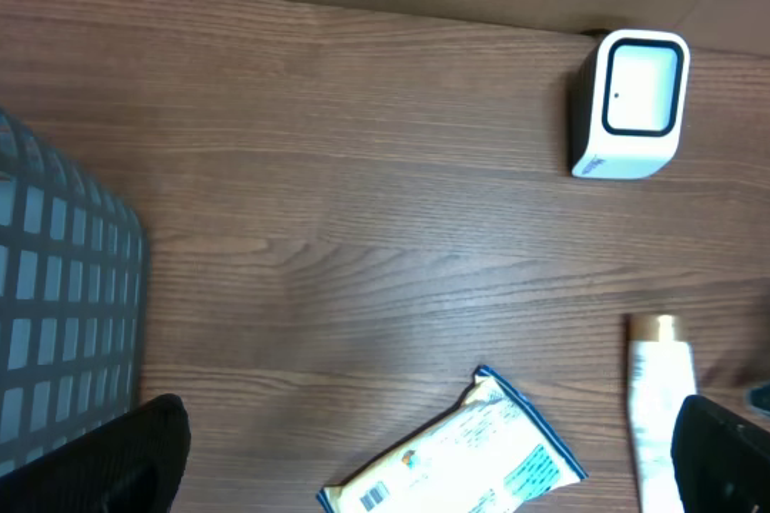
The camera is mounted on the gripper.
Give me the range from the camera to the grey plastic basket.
268 mm

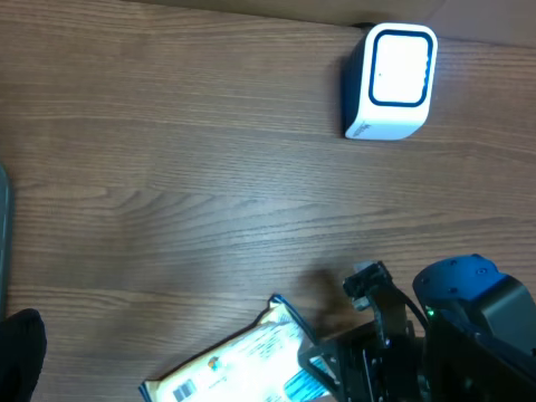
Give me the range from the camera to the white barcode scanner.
417 mm

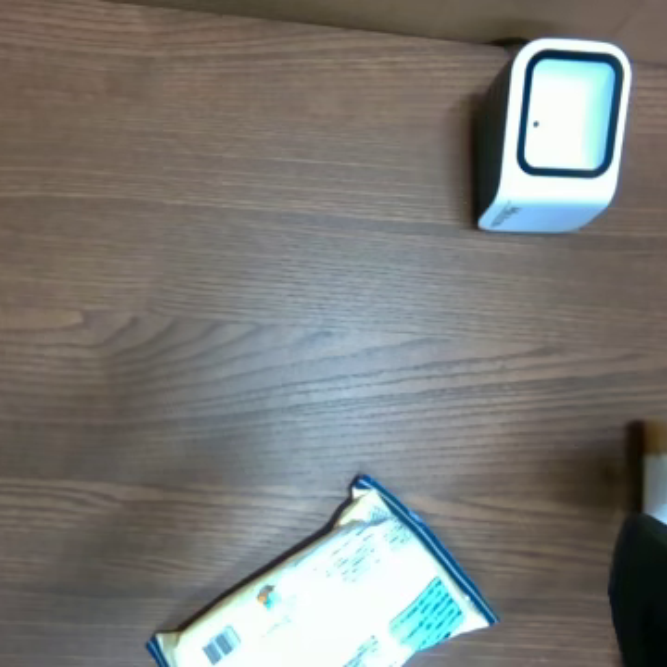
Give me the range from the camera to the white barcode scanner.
418 mm

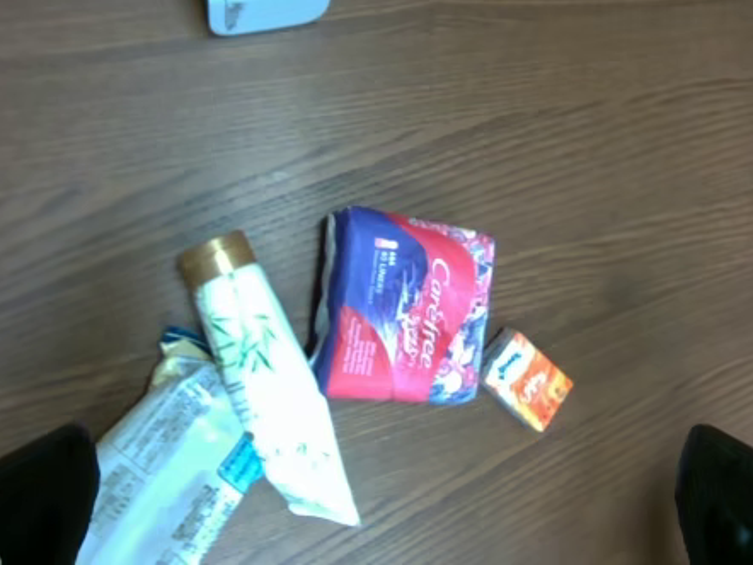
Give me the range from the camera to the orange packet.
457 mm

